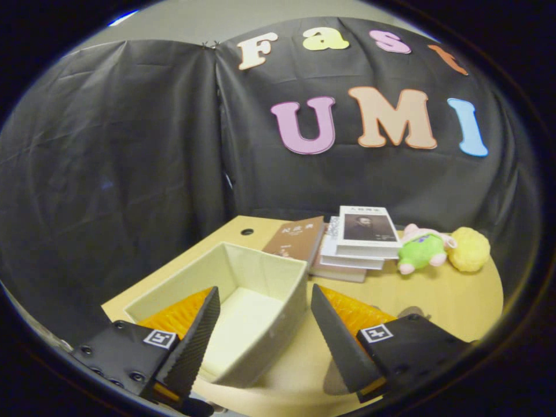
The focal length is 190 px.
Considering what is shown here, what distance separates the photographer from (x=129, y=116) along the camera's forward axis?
562 millimetres

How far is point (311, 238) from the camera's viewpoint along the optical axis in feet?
1.765

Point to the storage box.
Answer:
(238, 307)

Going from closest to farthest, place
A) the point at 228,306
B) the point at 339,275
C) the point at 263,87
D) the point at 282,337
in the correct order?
1. the point at 282,337
2. the point at 228,306
3. the point at 339,275
4. the point at 263,87

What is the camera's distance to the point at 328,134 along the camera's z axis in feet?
2.587

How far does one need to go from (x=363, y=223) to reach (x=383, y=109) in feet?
1.927

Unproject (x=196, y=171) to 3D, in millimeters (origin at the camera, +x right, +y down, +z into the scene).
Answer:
(-422, -229, 914)

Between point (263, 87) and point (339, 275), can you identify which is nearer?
point (339, 275)

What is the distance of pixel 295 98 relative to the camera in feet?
2.555

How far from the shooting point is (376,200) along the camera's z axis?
2.618 ft

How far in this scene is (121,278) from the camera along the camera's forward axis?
22.62 inches

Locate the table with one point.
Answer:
(447,301)

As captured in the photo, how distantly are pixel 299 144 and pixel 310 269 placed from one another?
0.672 m

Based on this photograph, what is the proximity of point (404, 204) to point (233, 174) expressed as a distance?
3.003ft

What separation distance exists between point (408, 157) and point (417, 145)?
8.3 cm

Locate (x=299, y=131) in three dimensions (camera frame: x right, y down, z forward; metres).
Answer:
(0.109, -0.428, 0.844)

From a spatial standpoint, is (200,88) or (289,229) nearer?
(289,229)

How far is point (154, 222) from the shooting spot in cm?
75.1

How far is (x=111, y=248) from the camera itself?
555 millimetres
